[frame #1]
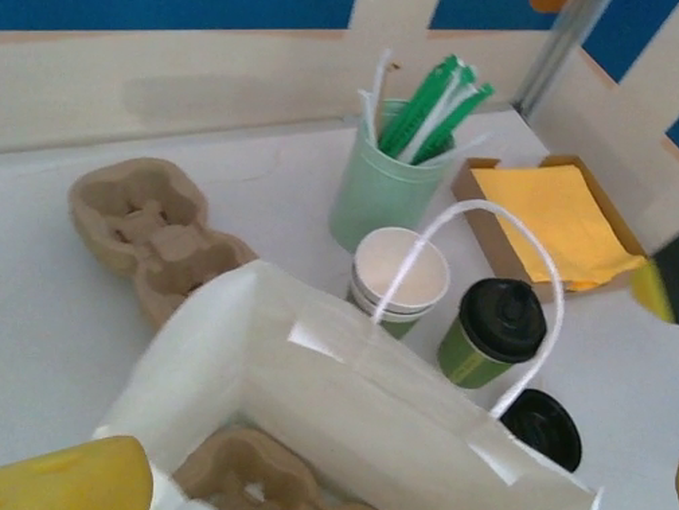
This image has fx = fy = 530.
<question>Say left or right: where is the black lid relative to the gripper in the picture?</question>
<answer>Right.</answer>
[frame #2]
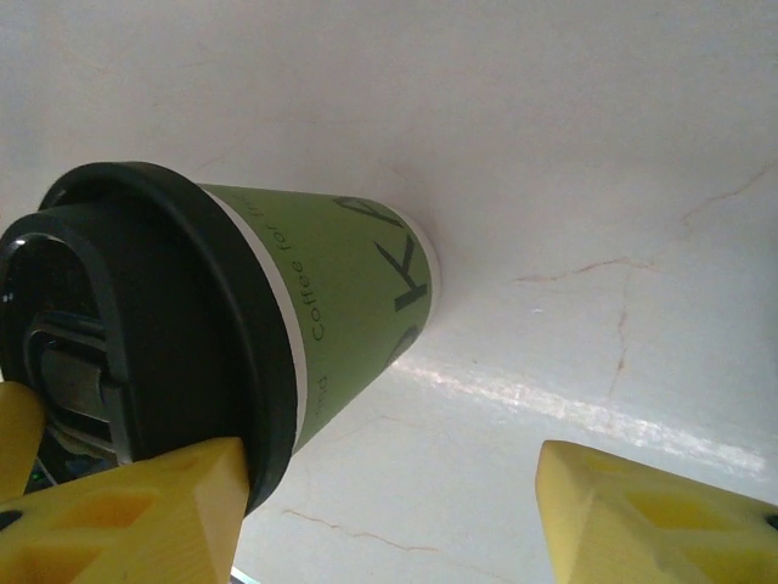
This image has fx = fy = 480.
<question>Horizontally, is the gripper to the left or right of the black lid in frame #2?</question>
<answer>Right.</answer>
